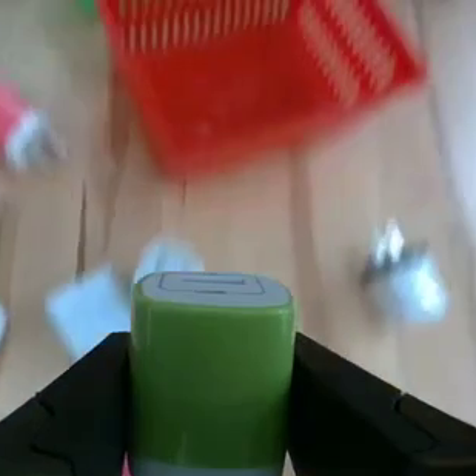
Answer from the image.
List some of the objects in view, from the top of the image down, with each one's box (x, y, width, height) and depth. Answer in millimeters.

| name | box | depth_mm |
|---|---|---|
| red plastic basket | [100, 0, 325, 177] | 305 |
| silver metal object | [362, 220, 86, 103] | 263 |
| white square box | [46, 266, 85, 94] | 237 |

